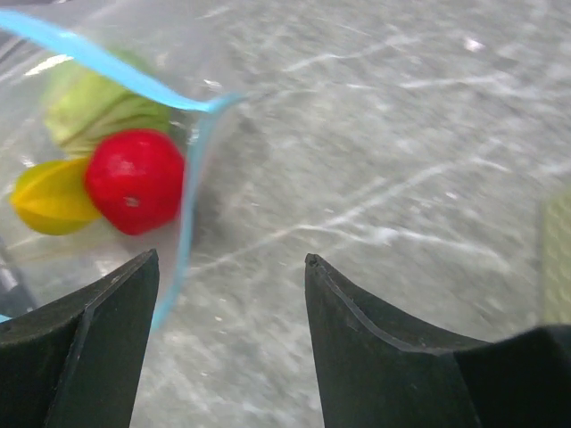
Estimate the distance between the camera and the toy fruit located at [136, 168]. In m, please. 0.240
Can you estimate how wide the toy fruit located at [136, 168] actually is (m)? 0.065
